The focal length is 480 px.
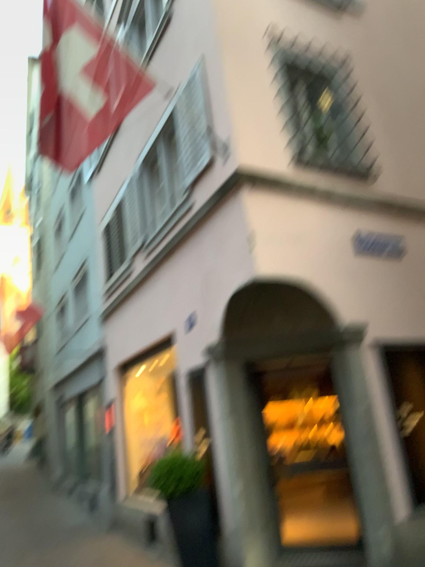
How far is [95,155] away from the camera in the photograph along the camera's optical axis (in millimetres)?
4049

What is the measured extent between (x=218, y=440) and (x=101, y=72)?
3612 mm

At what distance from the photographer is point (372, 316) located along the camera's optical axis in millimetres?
4777

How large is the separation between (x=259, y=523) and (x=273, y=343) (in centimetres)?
170

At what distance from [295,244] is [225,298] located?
0.84 metres

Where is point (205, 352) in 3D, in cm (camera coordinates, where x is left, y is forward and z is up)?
(7, 492, -70)

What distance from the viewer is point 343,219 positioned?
4.91m

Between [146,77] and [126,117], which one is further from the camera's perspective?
[146,77]

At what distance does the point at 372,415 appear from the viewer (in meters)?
4.42

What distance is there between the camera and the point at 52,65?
4181 mm

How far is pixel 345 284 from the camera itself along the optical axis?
474 cm

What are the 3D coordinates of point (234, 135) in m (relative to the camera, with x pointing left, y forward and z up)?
(-0.22, 4.67, 1.43)

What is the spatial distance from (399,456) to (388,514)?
53cm

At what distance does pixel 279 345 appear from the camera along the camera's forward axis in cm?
490

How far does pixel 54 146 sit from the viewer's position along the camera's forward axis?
402cm

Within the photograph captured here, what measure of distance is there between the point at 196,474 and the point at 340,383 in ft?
5.45

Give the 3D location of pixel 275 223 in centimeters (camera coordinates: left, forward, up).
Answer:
(-59, 455, 56)

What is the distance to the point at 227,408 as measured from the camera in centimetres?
470

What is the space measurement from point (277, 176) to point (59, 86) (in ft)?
7.02
